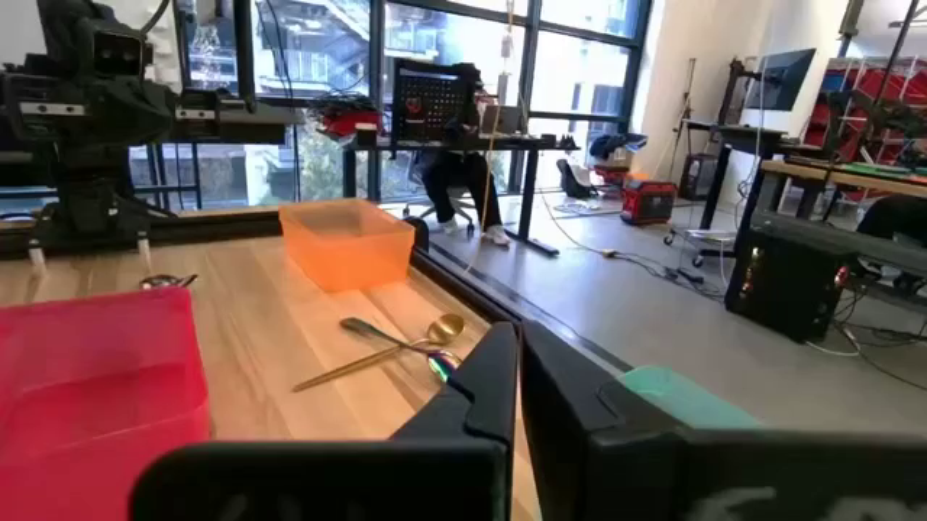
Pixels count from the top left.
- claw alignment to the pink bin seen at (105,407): 280 mm to the left; 164 mm down.
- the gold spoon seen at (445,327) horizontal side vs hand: Left.
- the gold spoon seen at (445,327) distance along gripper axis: 326 mm.
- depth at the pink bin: 340 mm.
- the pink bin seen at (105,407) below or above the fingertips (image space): Below.
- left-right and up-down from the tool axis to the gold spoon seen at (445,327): 39 mm to the left; 174 mm down.
